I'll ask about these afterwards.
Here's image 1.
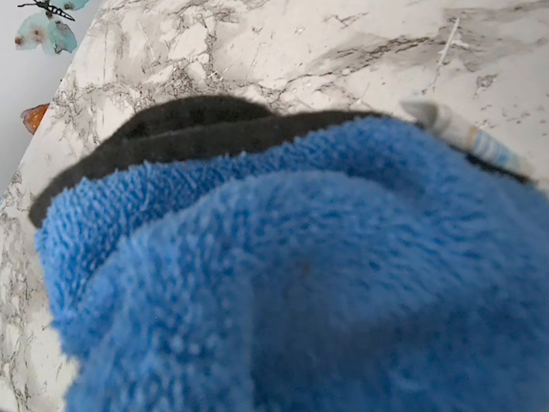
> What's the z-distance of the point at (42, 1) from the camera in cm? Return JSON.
{"answer_cm": 58.8}
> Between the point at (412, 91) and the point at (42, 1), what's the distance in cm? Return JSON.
{"answer_cm": 56.9}
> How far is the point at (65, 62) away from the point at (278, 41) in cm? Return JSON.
{"answer_cm": 44.6}
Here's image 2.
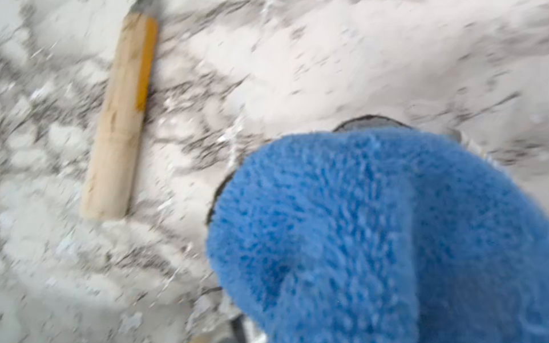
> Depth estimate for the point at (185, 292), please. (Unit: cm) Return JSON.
{"answer_cm": 23.8}
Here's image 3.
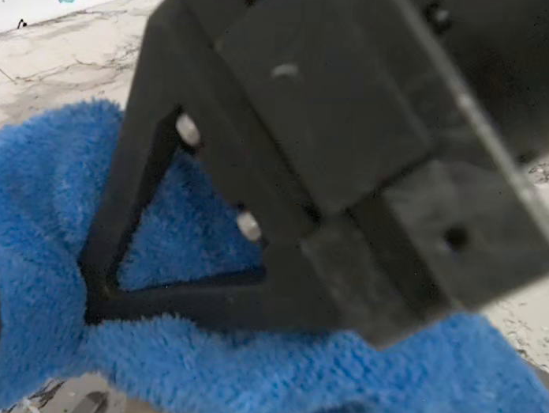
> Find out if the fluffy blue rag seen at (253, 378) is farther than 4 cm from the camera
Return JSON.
{"answer": true}
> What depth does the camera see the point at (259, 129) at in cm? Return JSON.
{"answer_cm": 8.7}
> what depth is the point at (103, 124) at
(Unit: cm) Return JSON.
{"answer_cm": 12.1}
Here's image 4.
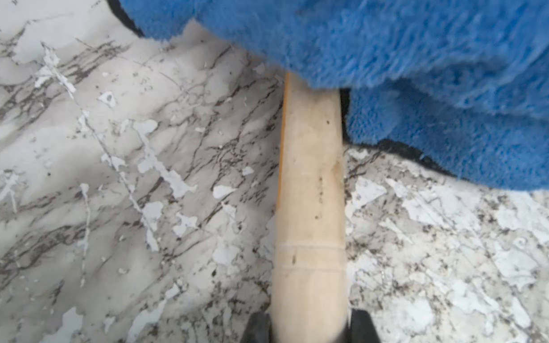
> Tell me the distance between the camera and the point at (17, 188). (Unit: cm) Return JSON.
{"answer_cm": 13.7}
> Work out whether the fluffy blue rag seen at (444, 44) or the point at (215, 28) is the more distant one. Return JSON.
{"answer": "point at (215, 28)"}
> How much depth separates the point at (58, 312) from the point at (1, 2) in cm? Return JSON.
{"answer_cm": 5.6}
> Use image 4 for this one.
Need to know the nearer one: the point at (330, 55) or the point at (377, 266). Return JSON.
{"answer": "point at (330, 55)"}
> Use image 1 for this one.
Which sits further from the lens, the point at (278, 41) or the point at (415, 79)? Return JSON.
{"answer": "point at (278, 41)"}
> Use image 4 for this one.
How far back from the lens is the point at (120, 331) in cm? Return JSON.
{"answer_cm": 11.7}
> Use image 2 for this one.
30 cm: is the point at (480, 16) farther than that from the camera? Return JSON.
{"answer": false}
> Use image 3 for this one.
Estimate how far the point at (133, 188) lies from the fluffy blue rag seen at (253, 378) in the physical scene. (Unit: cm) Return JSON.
{"answer_cm": 4.4}
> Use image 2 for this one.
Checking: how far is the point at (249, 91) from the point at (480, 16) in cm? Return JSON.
{"answer_cm": 14.4}
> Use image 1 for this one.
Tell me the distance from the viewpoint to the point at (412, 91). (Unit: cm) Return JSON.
{"answer_cm": 28.5}
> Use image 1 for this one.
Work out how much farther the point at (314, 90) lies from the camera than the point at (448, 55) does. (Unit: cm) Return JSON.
{"answer_cm": 4.7}
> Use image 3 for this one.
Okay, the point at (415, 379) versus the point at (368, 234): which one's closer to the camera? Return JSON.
{"answer": "point at (368, 234)"}
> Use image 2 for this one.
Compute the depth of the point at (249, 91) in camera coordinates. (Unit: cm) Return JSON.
{"answer_cm": 24.7}
